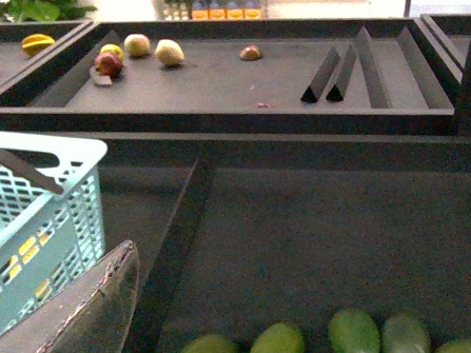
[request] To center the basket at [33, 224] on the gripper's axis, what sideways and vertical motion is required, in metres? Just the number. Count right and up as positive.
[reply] -0.251, -0.190
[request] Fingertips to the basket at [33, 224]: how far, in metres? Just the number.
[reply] 0.404
